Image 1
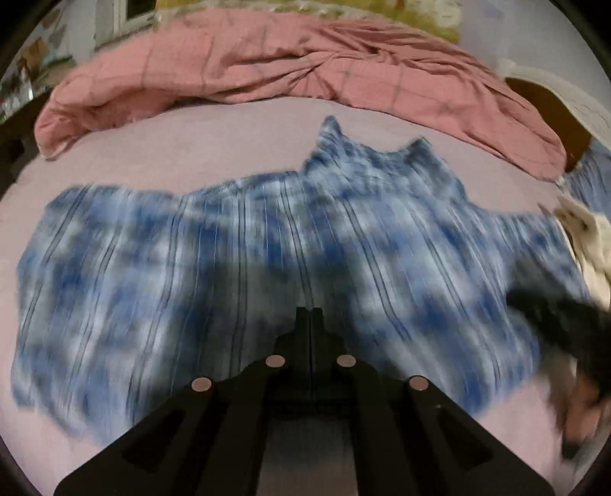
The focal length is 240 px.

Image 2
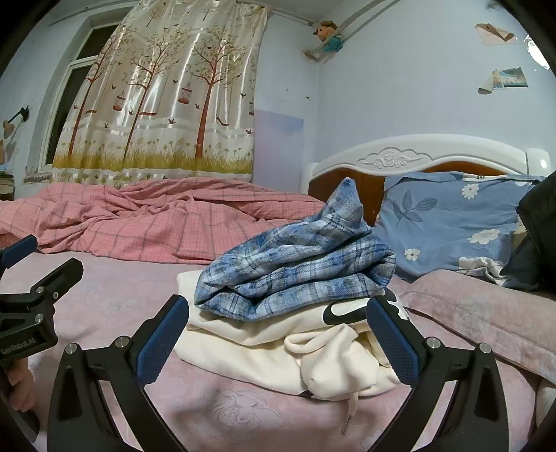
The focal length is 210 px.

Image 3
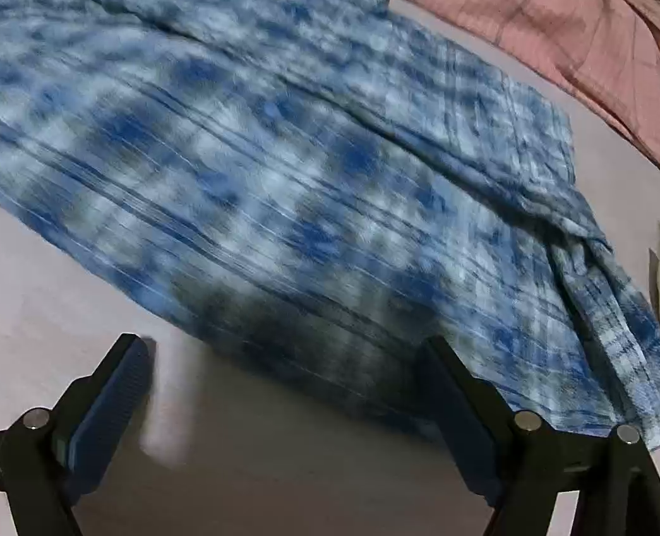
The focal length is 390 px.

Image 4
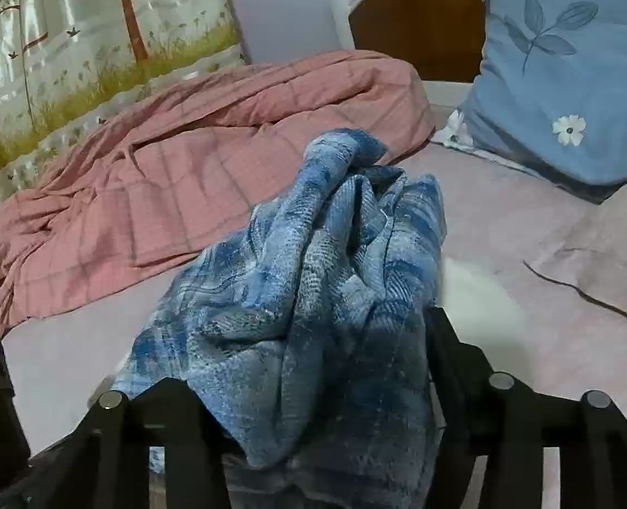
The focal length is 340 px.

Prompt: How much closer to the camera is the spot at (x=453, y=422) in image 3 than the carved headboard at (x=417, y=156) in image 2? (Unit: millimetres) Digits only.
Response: 592

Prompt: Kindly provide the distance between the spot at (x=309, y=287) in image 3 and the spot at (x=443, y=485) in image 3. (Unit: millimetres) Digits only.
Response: 83

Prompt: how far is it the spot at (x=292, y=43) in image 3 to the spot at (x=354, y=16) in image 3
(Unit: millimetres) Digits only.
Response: 98

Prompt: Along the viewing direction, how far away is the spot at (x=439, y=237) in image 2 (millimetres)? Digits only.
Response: 475

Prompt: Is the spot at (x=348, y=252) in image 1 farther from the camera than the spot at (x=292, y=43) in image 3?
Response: No

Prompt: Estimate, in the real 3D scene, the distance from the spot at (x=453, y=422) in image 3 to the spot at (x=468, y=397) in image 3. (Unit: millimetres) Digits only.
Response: 9

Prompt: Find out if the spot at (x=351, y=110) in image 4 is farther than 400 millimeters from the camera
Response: Yes

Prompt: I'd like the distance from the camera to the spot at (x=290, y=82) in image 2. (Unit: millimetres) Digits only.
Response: 1320

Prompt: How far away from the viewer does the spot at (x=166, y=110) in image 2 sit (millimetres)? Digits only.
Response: 944

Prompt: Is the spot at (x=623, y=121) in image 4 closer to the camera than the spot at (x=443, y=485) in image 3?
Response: No

